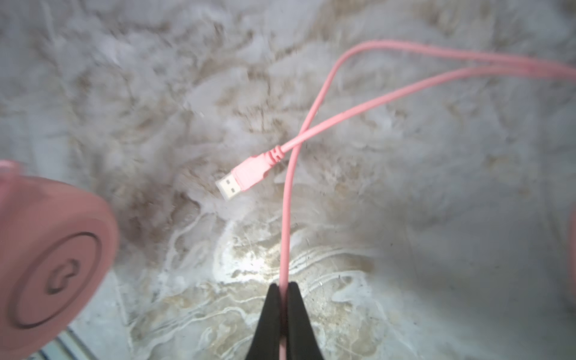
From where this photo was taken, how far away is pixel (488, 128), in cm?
12.8cm.

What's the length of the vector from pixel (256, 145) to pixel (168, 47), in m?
0.145m.

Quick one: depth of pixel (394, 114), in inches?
5.7in.

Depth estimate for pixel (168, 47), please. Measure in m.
0.211m.

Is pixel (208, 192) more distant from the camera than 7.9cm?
Yes.

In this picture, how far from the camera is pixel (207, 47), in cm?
19.7cm.

